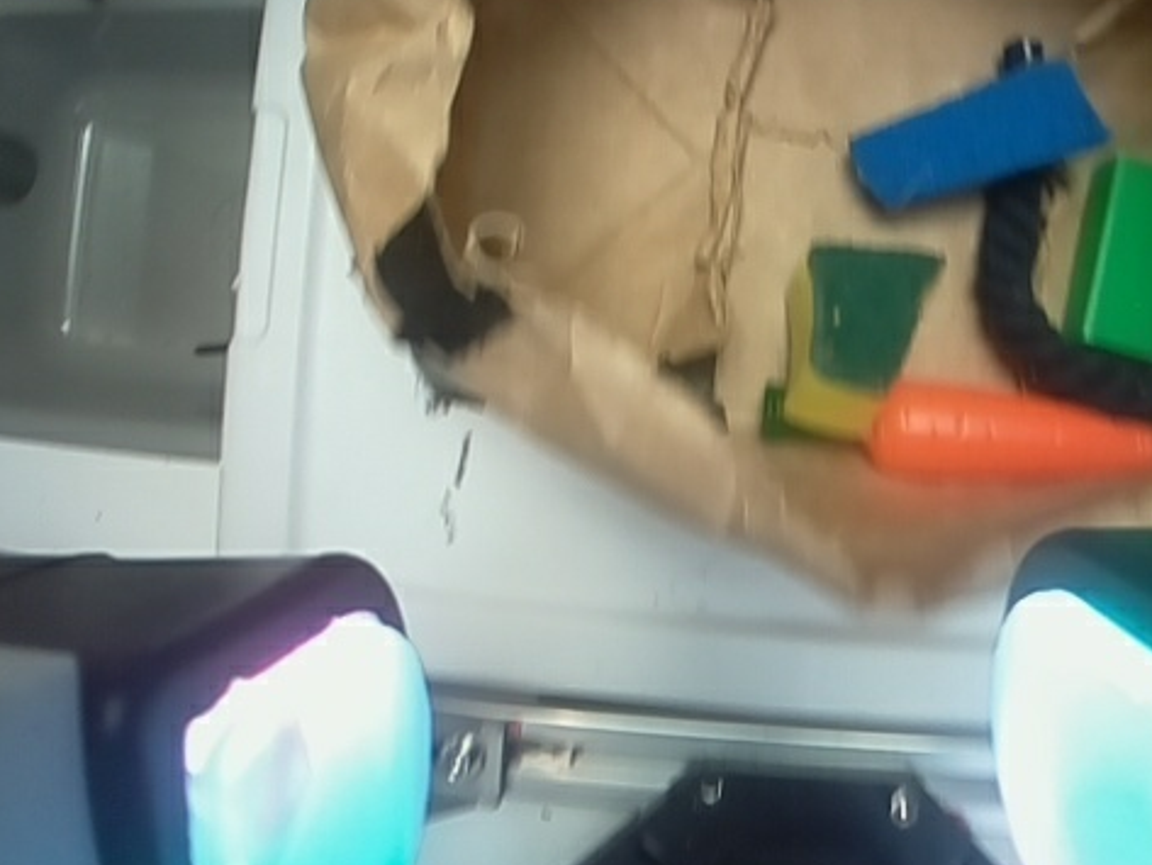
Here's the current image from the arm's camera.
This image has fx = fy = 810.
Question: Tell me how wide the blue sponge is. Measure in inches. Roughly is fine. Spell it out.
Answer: One inch.

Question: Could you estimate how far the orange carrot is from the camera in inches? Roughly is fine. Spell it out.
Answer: Nine inches.

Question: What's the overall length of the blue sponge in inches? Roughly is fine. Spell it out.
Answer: Three inches.

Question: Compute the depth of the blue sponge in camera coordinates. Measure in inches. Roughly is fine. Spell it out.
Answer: Nine inches.

